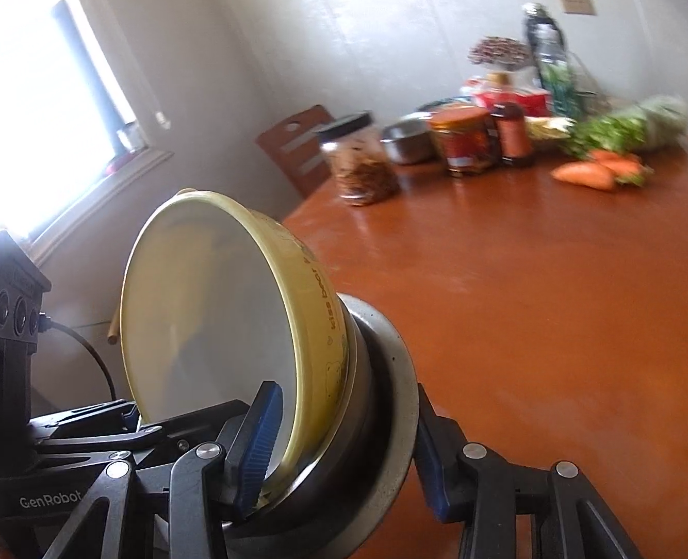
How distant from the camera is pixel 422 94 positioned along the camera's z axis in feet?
3.529

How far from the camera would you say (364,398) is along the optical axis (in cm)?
9.5

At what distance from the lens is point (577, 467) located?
0.057m

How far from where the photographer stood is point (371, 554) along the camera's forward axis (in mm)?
130

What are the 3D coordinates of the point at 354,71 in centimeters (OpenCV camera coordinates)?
(4.1, -86.9, 112.5)

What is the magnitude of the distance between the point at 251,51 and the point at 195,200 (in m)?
1.584

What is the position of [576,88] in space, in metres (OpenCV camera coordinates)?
(0.469, -0.404, 0.432)

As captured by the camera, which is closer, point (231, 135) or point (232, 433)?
point (232, 433)

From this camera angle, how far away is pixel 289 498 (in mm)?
76

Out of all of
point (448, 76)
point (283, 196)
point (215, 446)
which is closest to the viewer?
point (215, 446)

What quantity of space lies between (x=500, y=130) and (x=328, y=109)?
1.100 meters

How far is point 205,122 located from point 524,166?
1.178 metres

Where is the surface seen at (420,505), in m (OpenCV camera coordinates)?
(0.044, 0.129, 0.146)

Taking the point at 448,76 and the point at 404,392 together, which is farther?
the point at 448,76

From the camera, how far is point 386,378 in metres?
0.105

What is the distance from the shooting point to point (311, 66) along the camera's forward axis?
3.844 ft

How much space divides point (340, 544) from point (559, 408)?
0.163 m

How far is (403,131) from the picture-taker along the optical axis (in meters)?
0.614

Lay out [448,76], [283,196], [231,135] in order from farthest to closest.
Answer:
[283,196] > [231,135] > [448,76]

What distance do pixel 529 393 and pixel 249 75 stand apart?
5.296ft

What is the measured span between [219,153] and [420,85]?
84.6cm

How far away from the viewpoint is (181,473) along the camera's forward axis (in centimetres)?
6.0

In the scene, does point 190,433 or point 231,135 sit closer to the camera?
point 190,433
